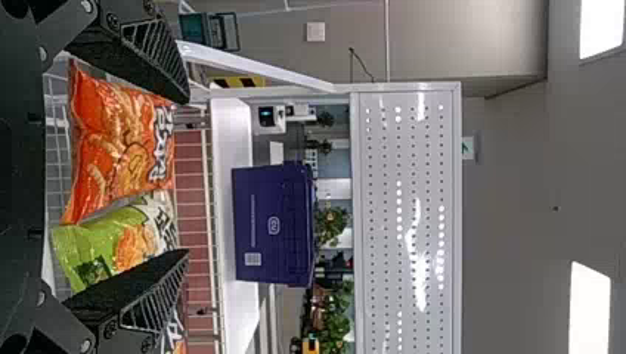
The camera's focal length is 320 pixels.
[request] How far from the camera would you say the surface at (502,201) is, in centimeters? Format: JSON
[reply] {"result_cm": 267.2}
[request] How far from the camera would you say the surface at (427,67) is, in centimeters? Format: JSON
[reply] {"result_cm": 213.2}
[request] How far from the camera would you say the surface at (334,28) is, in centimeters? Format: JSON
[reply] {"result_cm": 214.9}
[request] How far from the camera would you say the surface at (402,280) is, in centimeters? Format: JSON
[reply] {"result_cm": 88.5}
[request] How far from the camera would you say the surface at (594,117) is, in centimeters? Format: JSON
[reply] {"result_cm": 175.6}
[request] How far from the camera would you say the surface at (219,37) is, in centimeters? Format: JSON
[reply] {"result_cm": 187.3}
